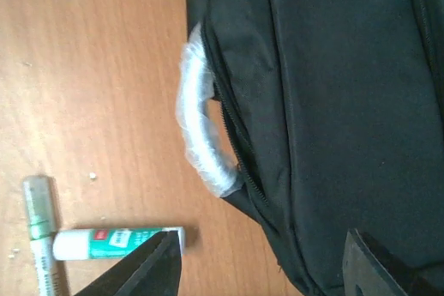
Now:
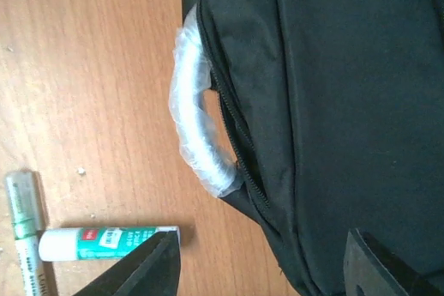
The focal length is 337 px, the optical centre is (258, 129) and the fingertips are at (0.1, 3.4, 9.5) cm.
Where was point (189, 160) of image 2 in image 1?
[194, 162]
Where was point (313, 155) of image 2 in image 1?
[307, 156]
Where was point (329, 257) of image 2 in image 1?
[325, 252]
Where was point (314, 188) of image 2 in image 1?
[308, 187]
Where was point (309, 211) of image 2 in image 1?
[304, 208]
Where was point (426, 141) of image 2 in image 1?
[411, 144]
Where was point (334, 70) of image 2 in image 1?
[326, 79]
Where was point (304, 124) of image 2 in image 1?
[299, 128]
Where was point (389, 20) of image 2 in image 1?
[375, 34]
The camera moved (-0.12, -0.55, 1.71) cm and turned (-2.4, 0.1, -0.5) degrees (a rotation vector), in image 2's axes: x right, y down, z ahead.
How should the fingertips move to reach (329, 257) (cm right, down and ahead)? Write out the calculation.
Match in image 1: (325, 252)
Lens distortion: small
With the camera's turn undone = (325, 252) rotated by (2.4, -0.1, 0.5) degrees = (322, 237)
Disparity in y = 237 - 257 = -20 px
Pixels from centre = 237 - 129 = 108 px
Depth = (focal length · move down - pixels from centre · move ahead) / disparity = (337 · (-0.55) - 108 · 1.71) / (-20) = (-185.35 - 184.68) / (-20) = -370.03 / (-20) = 18.5 cm
Right of the camera = (x - centre x) · depth / focal length = (329 - 258) · 18.5 / 337 = 3.9 cm
Down from the camera = (y - centre y) · depth / focal length = (257 - 129) · 18.5 / 337 = 7.0 cm
Offset = (right, down, depth) - fingertips = (3.9, 7.0, 18.5) - (0.1, 3.4, 9.5) = (3.8, 3.6, 9.0) cm
Between the fingers? no
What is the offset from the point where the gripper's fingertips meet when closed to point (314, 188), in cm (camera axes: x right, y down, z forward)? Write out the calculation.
Match in image 1: (308, 187)
Lens distortion: small
With the camera's turn undone = (308, 187) rotated by (2.4, -0.1, 0.5) degrees = (307, 173)
Disparity in y = 173 - 188 = -15 px
Pixels from centre = 173 - 129 = 44 px
Depth = (focal length · move down - pixels from centre · move ahead) / disparity = (337 · (-0.55) - 44 · 1.71) / (-15) = (-185.35 - 75.24) / (-15) = -260.59 / (-15) = 17.4 cm
Right of the camera = (x - centre x) · depth / focal length = (314 - 258) · 17.4 / 337 = 2.9 cm
Down from the camera = (y - centre y) · depth / focal length = (188 - 129) · 17.4 / 337 = 3.0 cm
Offset = (right, down, depth) - fingertips = (2.9, 3.0, 17.4) - (0.1, 3.4, 9.5) = (2.8, -0.4, 7.9) cm
Between the fingers? no
